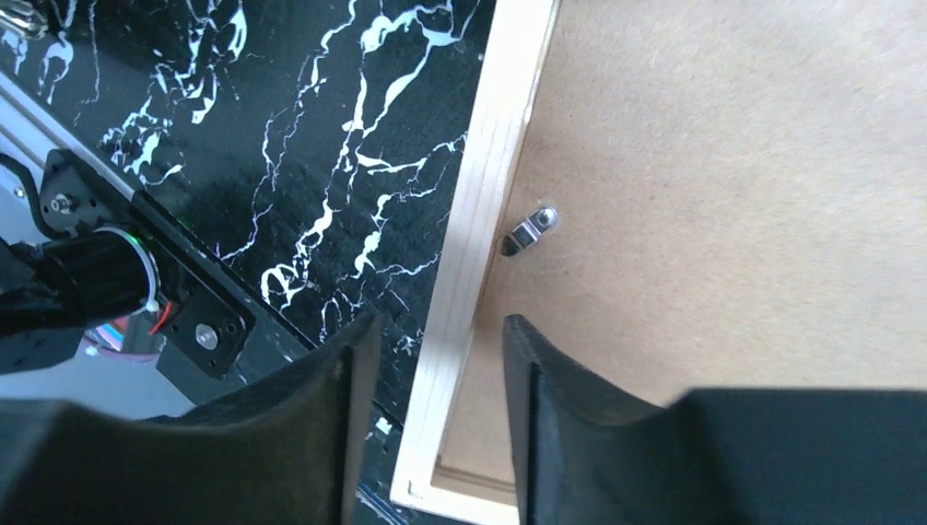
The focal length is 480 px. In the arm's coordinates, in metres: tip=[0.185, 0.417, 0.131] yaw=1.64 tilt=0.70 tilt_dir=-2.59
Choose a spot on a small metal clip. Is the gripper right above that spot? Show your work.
Small metal clip: at (539, 223)
Going straight down, the gripper lands at: (519, 253)
Gap right in the image ≈ 0.009 m
Gap up in the image ≈ 0.015 m
Image right, in the arm's axes = (cos(yaw), sin(yaw)) = (cos(1.64), sin(1.64)) = (-0.069, 0.998)
Image up, in the arm's axes = (-sin(yaw), cos(yaw)) = (-0.998, -0.069)
Move = gap right × image right + gap up × image up = 0.009 × (-0.069, 0.998) + 0.015 × (-0.998, -0.069) = (-0.016, 0.008) m
Goal = tip + move = (0.185, 0.417) + (-0.016, 0.008) = (0.169, 0.425) m
Length of the move = √((-0.016)² + 0.008²) = 0.018 m
Lined up (within 0.02 m)? 0.018 < 0.02, so yes
